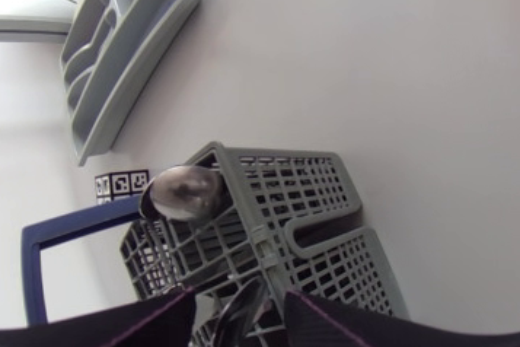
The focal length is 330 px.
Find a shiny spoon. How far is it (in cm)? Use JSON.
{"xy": [179, 194], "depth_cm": 15.1}
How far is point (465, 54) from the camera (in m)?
0.158
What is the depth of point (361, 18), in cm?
20.4
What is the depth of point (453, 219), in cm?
18.3
